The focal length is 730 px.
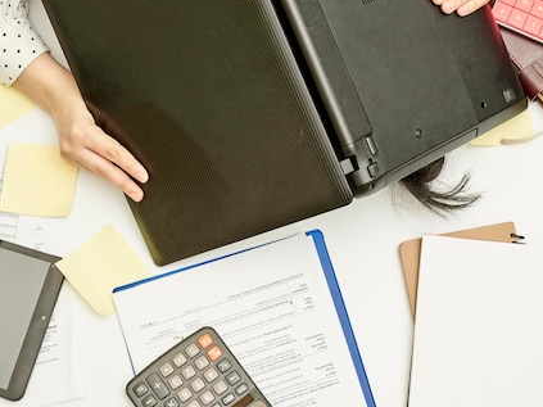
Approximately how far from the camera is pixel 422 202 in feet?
2.64

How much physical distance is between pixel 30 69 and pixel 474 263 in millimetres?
528

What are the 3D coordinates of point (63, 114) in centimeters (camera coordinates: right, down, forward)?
(-22, -10, 78)

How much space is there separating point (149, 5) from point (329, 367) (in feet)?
1.37

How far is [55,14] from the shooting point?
2.36 feet

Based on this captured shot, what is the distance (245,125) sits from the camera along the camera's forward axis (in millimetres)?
629

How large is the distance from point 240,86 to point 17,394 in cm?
42

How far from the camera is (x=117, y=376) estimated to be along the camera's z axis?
0.78m

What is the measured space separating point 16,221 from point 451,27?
498 millimetres

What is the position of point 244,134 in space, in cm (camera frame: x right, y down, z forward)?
(-2, -6, 63)

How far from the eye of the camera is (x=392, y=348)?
798 mm

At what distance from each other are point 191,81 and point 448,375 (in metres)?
0.41

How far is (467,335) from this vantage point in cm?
79

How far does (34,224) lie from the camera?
80 cm

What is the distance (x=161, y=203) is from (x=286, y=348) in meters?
0.21

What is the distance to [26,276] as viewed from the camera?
785 millimetres

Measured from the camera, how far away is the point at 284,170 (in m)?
0.63

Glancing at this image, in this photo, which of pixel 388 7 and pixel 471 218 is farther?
pixel 471 218

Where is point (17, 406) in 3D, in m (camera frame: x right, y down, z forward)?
(-0.27, 0.22, 0.78)

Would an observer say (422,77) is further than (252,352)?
No
